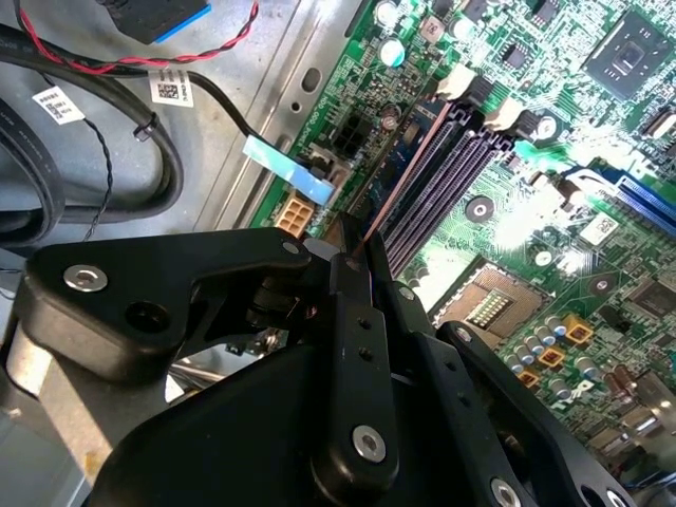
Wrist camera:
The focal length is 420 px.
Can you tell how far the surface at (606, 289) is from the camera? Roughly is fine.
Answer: 20 cm
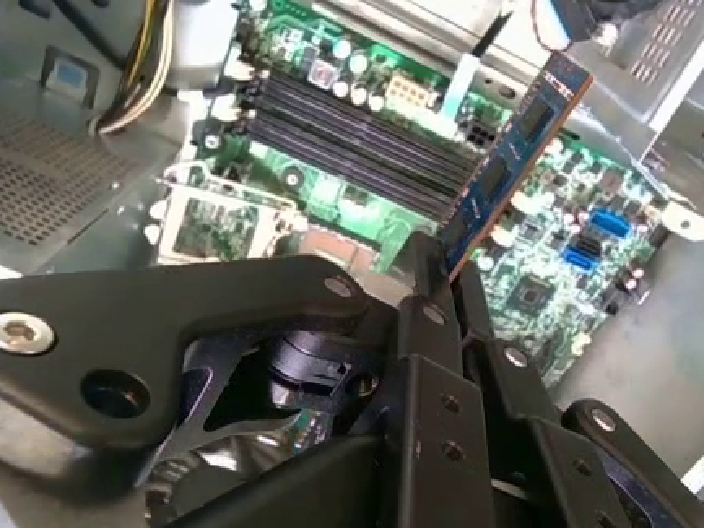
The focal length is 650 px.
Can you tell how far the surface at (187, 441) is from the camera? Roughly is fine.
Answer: 9 cm
